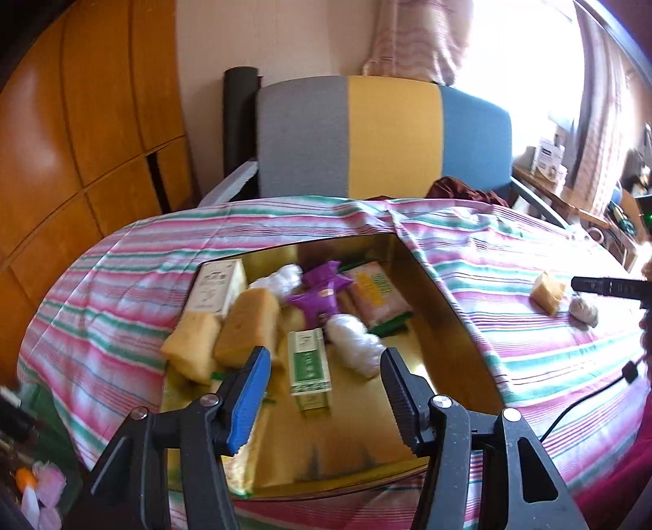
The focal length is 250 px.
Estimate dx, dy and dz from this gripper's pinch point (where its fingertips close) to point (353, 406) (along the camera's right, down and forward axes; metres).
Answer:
(0.027, 0.078, 0.082)

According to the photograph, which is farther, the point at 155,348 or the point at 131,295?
the point at 131,295

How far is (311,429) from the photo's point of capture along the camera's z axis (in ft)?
0.650

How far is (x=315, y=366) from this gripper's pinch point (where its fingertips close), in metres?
0.085

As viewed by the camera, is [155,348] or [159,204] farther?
[159,204]

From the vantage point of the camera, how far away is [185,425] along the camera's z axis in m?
0.061

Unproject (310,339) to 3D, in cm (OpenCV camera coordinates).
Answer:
(-1.3, 5.1, 23.0)

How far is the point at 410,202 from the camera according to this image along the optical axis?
1.884 ft

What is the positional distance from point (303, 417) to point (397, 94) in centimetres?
106.3

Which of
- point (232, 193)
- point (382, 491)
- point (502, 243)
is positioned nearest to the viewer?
point (382, 491)

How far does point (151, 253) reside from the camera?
0.432 meters

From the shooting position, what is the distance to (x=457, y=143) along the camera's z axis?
0.793 m

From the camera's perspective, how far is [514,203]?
110.8cm

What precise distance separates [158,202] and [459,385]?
1.265m

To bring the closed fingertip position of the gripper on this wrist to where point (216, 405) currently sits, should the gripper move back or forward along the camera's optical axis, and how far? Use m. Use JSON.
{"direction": "back", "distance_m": 0.059}

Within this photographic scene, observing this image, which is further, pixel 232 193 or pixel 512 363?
pixel 232 193

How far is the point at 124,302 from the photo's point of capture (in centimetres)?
32.7

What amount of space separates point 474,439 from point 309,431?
0.169 m

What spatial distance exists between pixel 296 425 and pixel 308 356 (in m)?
0.066

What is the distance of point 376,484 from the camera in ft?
0.466

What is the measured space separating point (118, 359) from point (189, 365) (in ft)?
0.567

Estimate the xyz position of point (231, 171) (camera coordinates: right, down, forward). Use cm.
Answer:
(-43.0, -52.4, 101.9)

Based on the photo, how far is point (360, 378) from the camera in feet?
0.765

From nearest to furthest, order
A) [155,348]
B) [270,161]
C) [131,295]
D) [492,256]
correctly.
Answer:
[155,348] → [131,295] → [492,256] → [270,161]

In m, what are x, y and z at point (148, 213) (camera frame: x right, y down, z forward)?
(-0.782, -0.318, 0.878)

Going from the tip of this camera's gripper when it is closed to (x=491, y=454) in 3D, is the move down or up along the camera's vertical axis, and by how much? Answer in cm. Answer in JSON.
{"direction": "down", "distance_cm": 2.0}

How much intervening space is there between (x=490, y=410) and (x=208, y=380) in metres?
0.263
